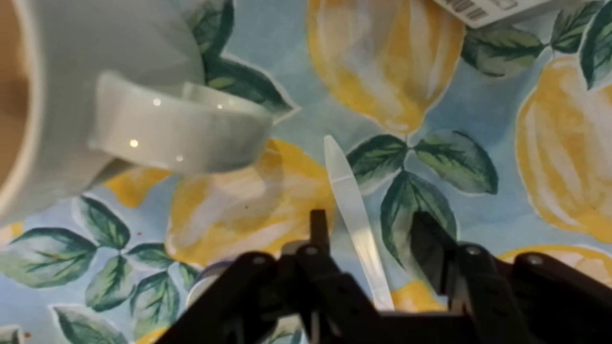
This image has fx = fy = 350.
The white plastic knife located at <355, 215> or the white mug located at <187, 128>: which one is farther away from the camera? Return JSON.
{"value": "white plastic knife"}
Depth to point <33, 131>, please. [centimetres] Return JSON.
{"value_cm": 6.2}
How far apart are point <323, 55> and the white mug located at <187, 128> in real space, point to point (centimetres)? Return JSON.
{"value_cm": 8.4}
What is the distance between the camera and point <360, 17> (centimetres)? Return JSON.
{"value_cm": 14.1}
What distance is point <461, 190> from the camera at (centimetres)? Return JSON.
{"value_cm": 15.9}
What is the distance between the camera and point <404, 57> (centimetres)? Return JSON.
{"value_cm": 14.5}
Point <461, 190> is how far from the white plastic knife located at <355, 215> (centimetres)? Return JSON.
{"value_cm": 4.9}
In this picture, how far from the camera is point <323, 55> (centimetres)? Return JSON.
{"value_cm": 14.5}
